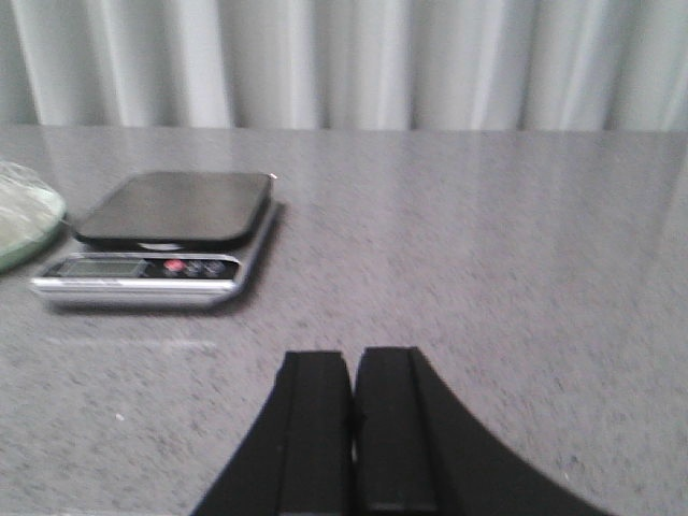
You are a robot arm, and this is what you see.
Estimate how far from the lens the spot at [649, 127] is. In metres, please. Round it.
0.76
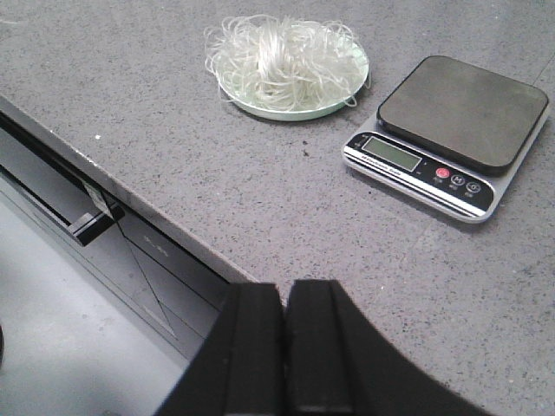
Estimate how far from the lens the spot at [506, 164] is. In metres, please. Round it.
0.38
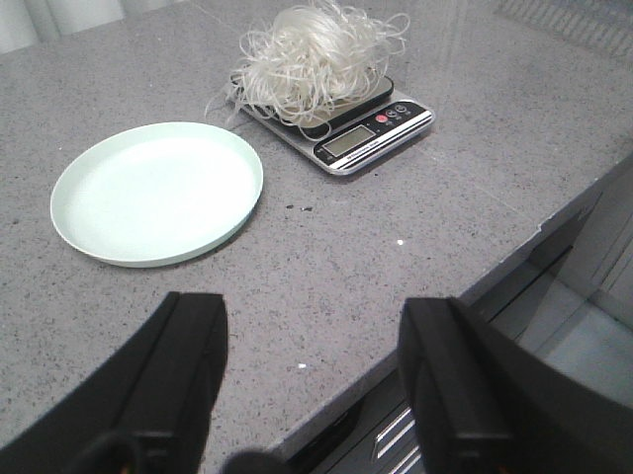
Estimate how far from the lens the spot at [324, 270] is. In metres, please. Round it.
0.39
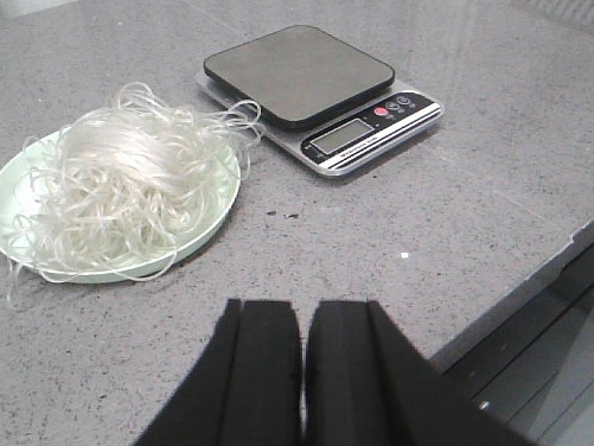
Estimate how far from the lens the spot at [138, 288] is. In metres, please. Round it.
0.39
